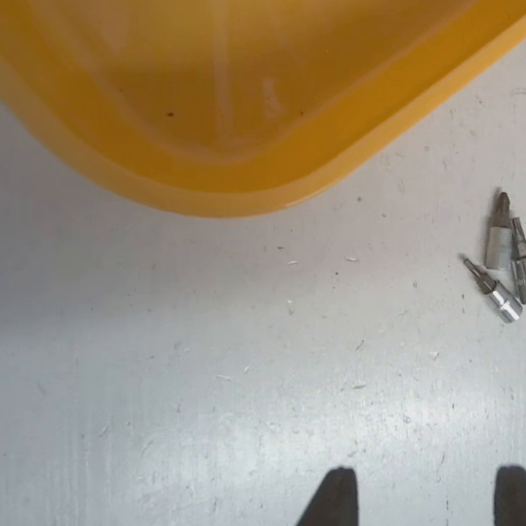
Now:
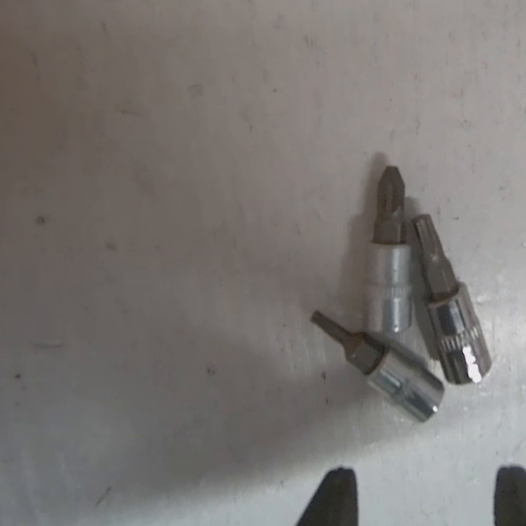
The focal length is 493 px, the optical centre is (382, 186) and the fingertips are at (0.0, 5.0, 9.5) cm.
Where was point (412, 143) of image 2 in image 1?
[510, 183]
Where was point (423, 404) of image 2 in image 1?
[510, 314]
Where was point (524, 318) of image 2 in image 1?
out of view
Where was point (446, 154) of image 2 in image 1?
[524, 190]
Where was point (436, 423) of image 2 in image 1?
[513, 329]
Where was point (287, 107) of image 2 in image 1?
[460, 160]
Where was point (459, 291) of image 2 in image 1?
out of view
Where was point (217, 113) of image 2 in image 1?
[433, 160]
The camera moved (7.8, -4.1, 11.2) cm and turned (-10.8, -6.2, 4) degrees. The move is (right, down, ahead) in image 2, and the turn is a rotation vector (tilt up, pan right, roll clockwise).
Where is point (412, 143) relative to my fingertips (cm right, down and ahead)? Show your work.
In image 1: (510, 183)
Lens distortion: small
With the camera's turn undone = (510, 183) rotated by (10.8, 6.2, -4) degrees = (568, 76)
Disparity in x = 568 - 412 = 156 px
Pixels from centre = 568 - 382 = 186 px
Depth = (focal length * move right - pixels from centre * move ahead) / disparity = (493 * 7.8 - 186 * 11.2) / 156 = (3845.4 - 2083.2) / 156 = 1762.2 / 156 = 11.3 cm
Right of the camera = (x - centre x) * depth / focal length = (412 - 382) * 11.3 / 493 = 0.7 cm
Down from the camera = (y - centre y) * depth / focal length = (143 - 186) * 11.3 / 493 = -1.0 cm
Offset = (right, down, depth) - fingertips = (0.7, -1.0, 11.3) - (0.0, 5.0, 9.5) = (0.7, -6.0, 1.8) cm
Between the fingers? no
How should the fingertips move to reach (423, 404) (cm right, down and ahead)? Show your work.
In image 1: (510, 314)
Lens distortion: small
With the camera's turn undone = (510, 314) rotated by (10.8, 6.2, -4) degrees = (570, 210)
Disparity in y = 210 - 404 = -194 px
Pixels from centre = 210 - 186 = 24 px
Depth = (focal length * move down - pixels from centre * move ahead) / disparity = (493 * (-4.1) - 24 * 11.2) / (-194) = (-2021.3 - 268.8) / (-194) = -2290.1 / (-194) = 11.8 cm
Right of the camera: about 1.0 cm
Down from the camera: about 4.9 cm
Offset = (right, down, depth) - fingertips = (1.0, 4.9, 11.8) - (0.0, 5.0, 9.5) = (1.0, -0.1, 2.3) cm
Between the fingers? no
